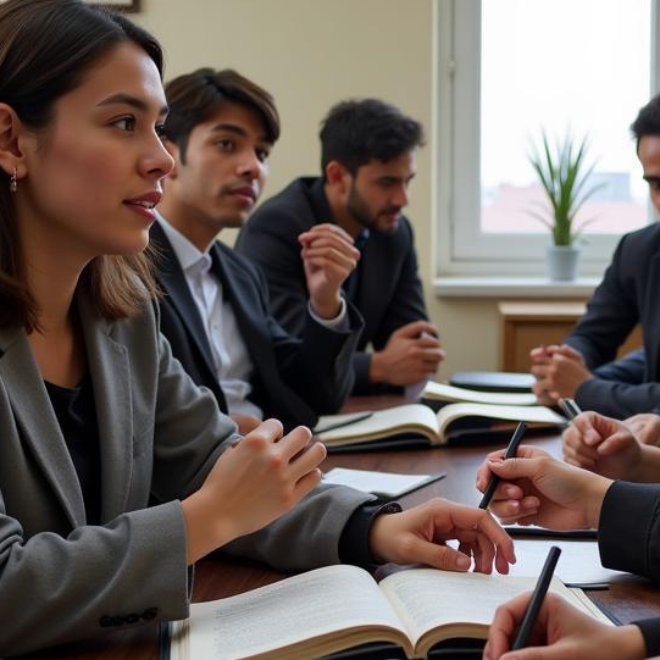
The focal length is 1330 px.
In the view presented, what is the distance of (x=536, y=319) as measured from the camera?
4.60 meters

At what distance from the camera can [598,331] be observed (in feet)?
11.7

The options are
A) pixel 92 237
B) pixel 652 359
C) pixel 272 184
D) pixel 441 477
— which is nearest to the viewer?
pixel 92 237

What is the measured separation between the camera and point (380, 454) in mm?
2401

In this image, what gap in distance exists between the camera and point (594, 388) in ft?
9.59

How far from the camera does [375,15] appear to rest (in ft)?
15.9

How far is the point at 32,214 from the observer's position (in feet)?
5.30

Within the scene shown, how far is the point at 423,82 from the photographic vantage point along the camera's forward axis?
15.9 feet

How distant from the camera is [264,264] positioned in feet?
11.5

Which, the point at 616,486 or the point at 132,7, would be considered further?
the point at 132,7

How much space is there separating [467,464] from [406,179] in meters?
1.78

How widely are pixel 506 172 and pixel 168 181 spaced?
252 centimetres

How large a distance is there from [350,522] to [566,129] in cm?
388

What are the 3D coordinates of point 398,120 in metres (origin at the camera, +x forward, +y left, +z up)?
(3.86, -0.20, 0.61)

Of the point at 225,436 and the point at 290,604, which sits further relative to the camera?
the point at 225,436

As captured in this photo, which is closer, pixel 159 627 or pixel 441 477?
pixel 159 627

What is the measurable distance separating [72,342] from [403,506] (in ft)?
1.54

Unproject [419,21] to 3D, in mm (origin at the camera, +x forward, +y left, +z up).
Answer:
(4826, -325, 1124)

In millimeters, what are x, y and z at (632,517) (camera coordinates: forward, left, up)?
(1463, -339, -211)

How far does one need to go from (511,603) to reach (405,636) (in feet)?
0.33

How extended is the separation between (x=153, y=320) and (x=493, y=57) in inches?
146

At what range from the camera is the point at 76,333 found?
1658 millimetres

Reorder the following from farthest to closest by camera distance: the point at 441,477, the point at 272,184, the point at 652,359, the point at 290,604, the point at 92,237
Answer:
the point at 272,184, the point at 652,359, the point at 441,477, the point at 92,237, the point at 290,604
